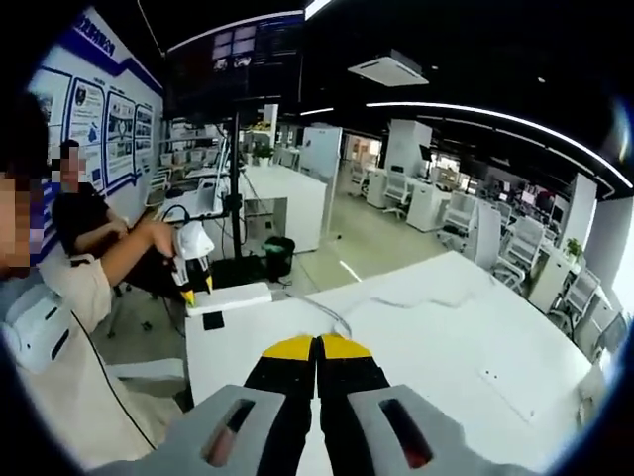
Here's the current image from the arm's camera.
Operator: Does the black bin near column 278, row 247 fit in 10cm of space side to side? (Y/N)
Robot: N
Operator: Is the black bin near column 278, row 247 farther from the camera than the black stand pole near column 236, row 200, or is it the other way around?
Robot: the black bin
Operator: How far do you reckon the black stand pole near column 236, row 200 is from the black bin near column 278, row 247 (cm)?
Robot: approx. 90.4cm
